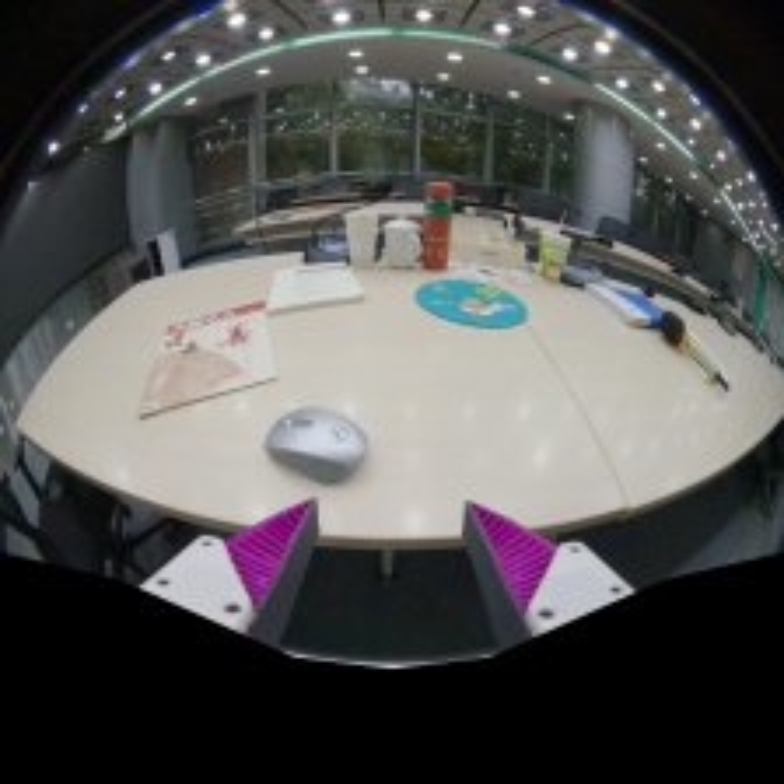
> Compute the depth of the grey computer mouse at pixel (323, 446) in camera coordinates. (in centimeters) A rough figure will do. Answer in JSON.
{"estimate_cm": 25}
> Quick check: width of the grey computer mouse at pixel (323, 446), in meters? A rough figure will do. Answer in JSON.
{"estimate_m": 0.06}
